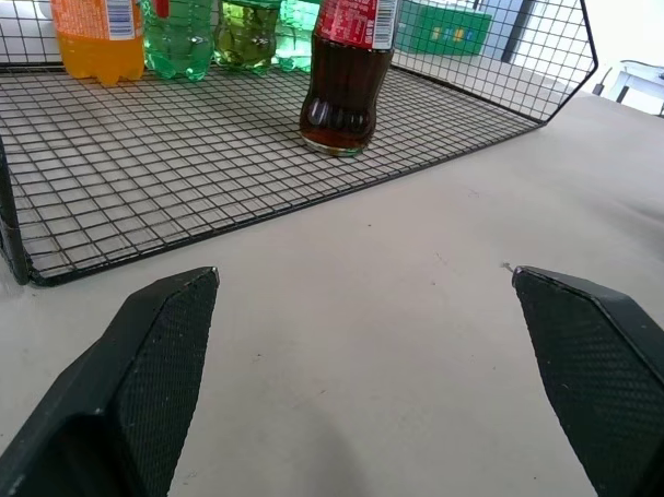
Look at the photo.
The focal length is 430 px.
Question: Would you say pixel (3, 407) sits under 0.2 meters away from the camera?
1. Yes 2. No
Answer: 1

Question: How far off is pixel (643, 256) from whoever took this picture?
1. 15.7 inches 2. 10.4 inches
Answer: 2

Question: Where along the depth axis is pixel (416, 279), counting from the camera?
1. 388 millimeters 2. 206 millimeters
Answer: 2

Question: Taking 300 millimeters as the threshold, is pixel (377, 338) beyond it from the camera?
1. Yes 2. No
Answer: 2

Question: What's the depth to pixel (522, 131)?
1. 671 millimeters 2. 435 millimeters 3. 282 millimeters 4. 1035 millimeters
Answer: 2

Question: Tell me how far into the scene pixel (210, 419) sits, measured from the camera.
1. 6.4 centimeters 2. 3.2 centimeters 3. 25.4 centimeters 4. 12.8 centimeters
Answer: 4

